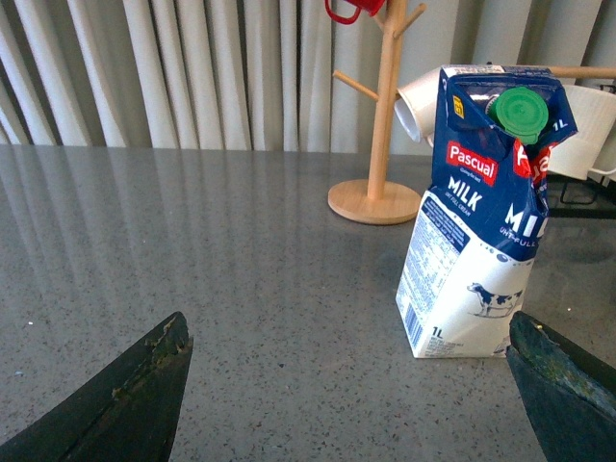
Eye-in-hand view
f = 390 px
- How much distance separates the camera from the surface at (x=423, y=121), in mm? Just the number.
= 436
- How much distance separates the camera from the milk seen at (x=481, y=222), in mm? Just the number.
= 231
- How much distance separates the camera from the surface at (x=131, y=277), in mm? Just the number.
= 368
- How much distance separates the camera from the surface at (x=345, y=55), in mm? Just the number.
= 623
